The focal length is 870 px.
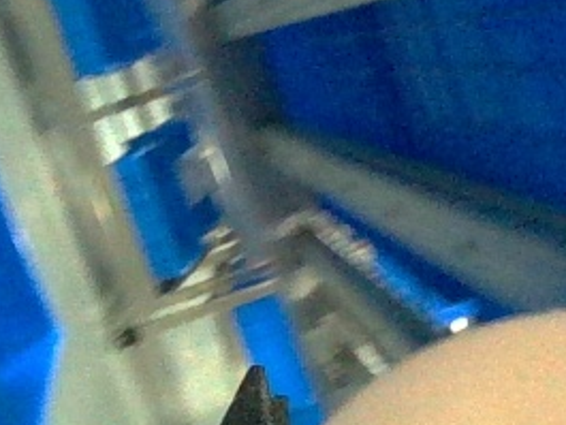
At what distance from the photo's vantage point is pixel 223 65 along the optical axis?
1065 millimetres

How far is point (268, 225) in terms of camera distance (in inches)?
44.27

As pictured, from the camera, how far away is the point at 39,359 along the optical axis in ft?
3.373

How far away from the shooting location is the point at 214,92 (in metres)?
1.067

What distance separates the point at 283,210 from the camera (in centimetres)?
112.5
